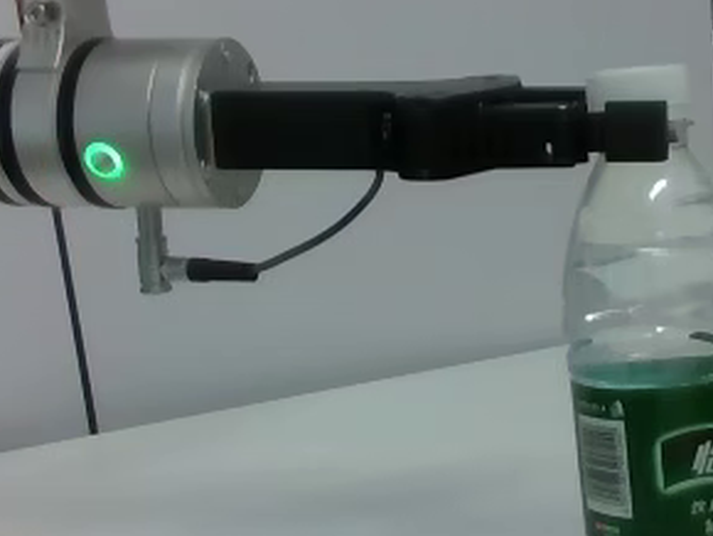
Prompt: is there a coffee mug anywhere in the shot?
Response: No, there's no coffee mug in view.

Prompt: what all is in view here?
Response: A silver robot arm end with a black gripper, a cable, a clear plastic bottle with a green label, and a white surface against a grey wall.

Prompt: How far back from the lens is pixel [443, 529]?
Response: 62.8 centimeters.

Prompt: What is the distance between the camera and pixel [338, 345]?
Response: 90.1 centimeters.

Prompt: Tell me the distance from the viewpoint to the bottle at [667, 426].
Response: 45.1 centimeters.

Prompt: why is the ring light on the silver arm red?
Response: It's not red, the ring light on the arm is glowing green.

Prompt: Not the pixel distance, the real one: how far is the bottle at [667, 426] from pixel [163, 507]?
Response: 31.9 centimeters.

